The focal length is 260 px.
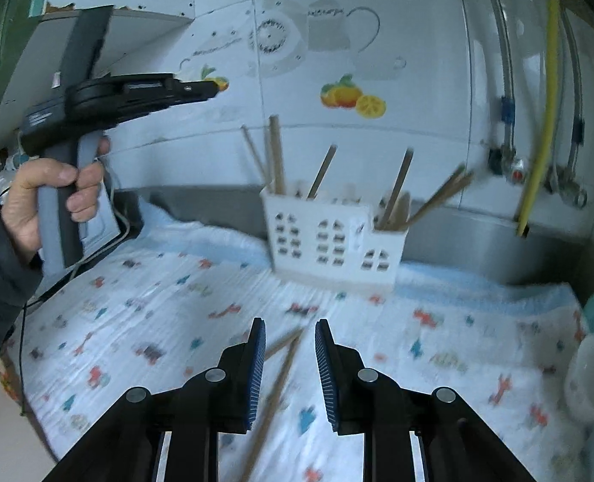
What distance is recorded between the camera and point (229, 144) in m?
0.452

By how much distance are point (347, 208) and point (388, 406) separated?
0.260 meters

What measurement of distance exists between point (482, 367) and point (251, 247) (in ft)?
1.371

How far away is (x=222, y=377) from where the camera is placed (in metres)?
0.072

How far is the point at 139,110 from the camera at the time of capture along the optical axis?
155 mm

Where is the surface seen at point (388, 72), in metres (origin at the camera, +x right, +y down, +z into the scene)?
(0.134, -0.248, 0.308)

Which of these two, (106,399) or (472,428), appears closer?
(472,428)

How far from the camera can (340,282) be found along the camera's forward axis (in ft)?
1.215

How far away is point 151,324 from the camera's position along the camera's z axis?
329 mm

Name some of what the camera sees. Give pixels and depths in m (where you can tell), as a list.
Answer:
- patterned cloth (160, 312): 0.352 m
- white slotted utensil holder (330, 240): 0.339 m
- yellow hose (549, 116)

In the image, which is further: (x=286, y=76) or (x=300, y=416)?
(x=286, y=76)

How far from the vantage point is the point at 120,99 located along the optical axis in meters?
0.131

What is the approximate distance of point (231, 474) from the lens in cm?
16.1

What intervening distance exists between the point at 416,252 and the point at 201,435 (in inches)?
16.73

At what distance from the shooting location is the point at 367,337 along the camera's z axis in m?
0.301

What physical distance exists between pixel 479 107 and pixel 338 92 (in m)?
0.216

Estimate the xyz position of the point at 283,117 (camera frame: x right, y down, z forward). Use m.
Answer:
(-0.021, -0.203, 0.397)
